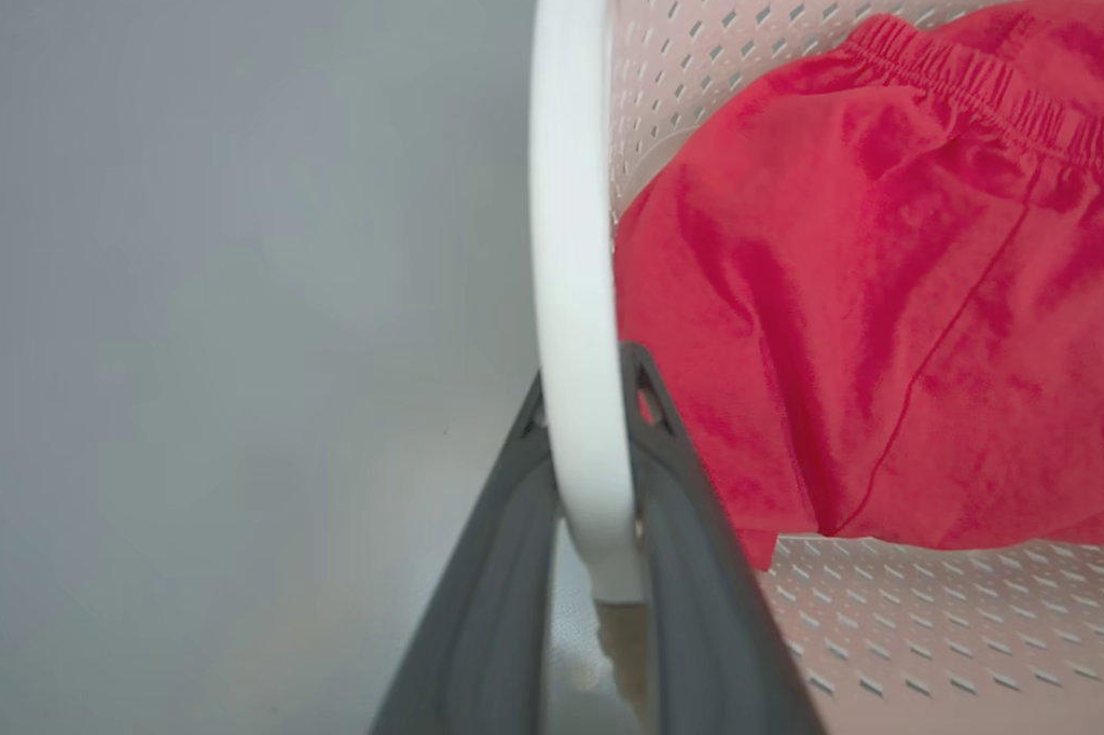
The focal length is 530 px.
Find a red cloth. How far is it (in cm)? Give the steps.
Pixel: (942, 280)
Opposite edges: (911, 26), (975, 546)
Apparent size = √((975 − 911)² + (546 − 26)²) = 524 px
Real size ≈ 16.5 cm
Distance from the camera = focal length × real size / apparent size = 530 × 16.5 / 524 = 16.7 cm
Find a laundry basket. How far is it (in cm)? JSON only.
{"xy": [1043, 636], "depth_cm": 14.2}
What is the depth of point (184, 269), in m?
0.348
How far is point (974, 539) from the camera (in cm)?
15.9
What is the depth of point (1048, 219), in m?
0.151
